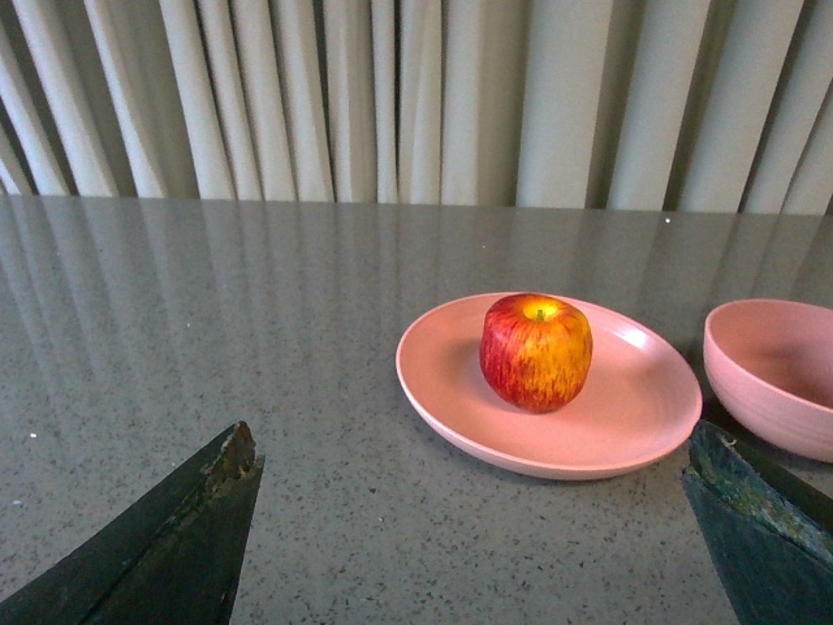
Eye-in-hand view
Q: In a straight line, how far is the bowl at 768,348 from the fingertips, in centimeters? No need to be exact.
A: Approx. 36 centimeters
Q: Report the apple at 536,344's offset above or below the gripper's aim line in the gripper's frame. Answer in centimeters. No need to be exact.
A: 9 centimeters down
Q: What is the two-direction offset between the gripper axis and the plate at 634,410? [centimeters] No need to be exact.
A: 13 centimeters right / 14 centimeters down
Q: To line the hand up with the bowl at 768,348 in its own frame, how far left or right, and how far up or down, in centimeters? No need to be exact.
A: 24 centimeters right / 13 centimeters down
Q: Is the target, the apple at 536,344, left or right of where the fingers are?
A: Right
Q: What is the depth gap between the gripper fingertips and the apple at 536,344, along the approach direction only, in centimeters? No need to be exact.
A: Approx. 17 centimeters
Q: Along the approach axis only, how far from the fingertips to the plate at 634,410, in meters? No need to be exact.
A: Approx. 0.18 meters
